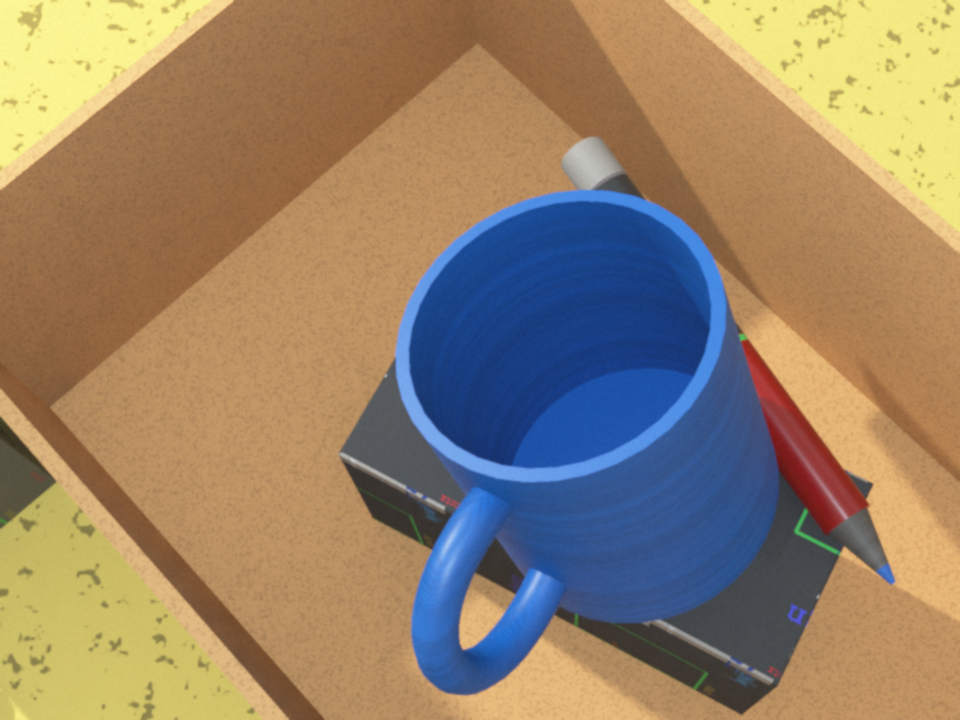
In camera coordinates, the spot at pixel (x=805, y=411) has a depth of 47.0 cm.
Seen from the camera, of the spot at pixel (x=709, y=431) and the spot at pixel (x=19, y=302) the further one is the spot at pixel (x=19, y=302).
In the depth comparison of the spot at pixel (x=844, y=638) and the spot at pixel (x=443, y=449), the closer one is the spot at pixel (x=443, y=449).
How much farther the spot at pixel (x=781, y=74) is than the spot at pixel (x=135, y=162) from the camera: 9.7 cm.
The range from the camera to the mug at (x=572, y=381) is 38.5 cm.
